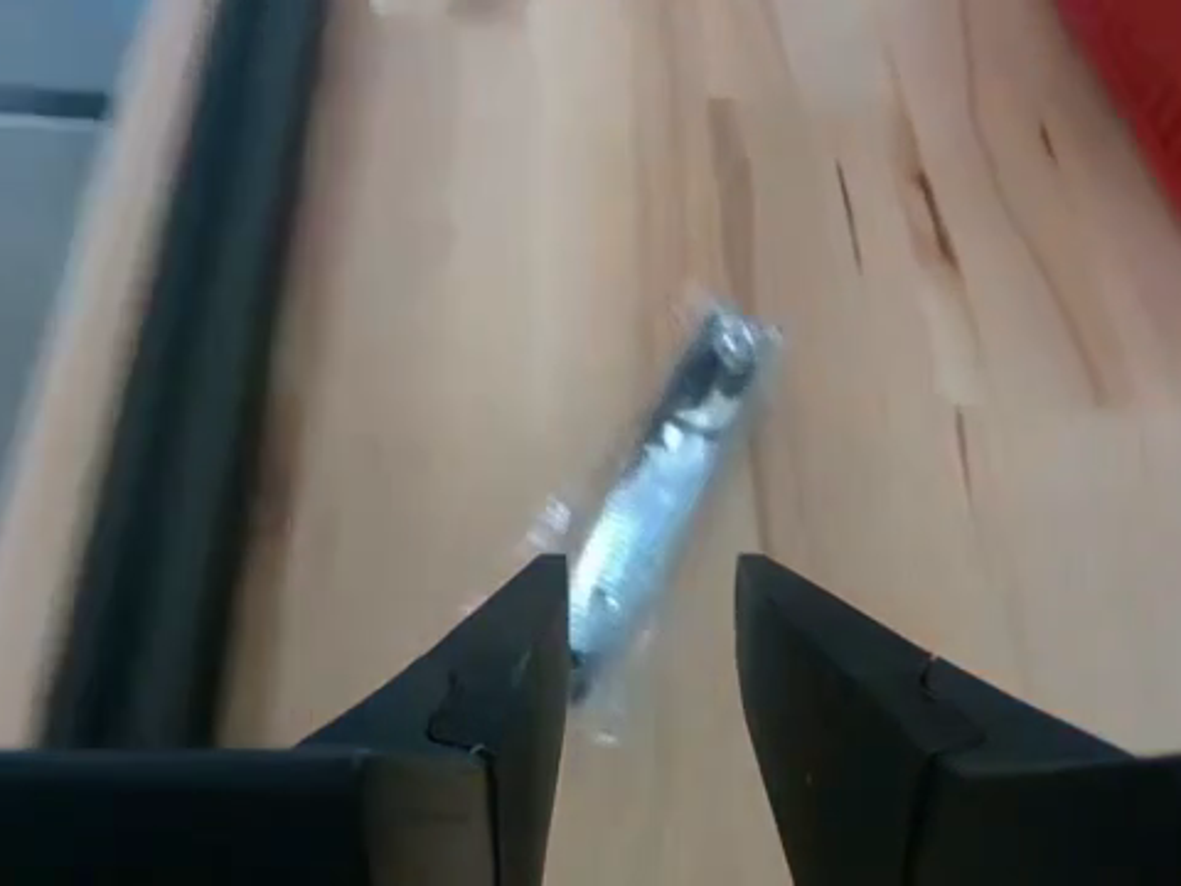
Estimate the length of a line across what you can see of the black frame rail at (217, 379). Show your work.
Physical size ≈ 2.5 cm
Edges: (131, 365), (267, 387)
Apparent size = √((267 − 131)² + (387 − 365)²) = 138 px
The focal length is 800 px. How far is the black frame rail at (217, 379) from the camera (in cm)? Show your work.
Distance from the camera = focal length × physical size ÷ apparent size = 800 × 2.5 ÷ 138 = 14.5 cm
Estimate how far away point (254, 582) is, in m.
0.142
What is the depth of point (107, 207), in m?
0.166
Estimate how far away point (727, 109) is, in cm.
19.9
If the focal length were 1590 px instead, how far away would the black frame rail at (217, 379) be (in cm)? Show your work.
Distance from the camera = focal length × physical size ÷ apparent size = 1590 × 2.5 ÷ 138 = 28.8 cm
